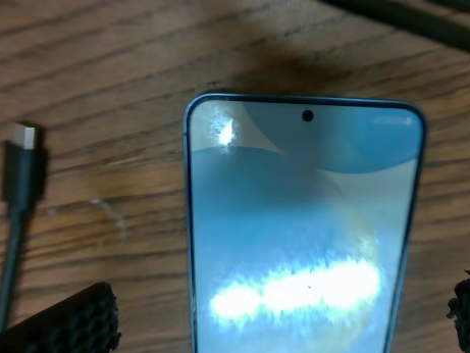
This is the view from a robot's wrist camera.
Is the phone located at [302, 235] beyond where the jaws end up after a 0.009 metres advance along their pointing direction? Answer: yes
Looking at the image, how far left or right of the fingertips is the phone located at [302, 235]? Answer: Estimate: 0.009 metres to the right.
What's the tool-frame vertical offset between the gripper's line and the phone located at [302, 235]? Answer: A correction of 0.007 metres up.
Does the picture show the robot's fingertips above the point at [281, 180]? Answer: No.
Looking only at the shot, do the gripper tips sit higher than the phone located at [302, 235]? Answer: No.
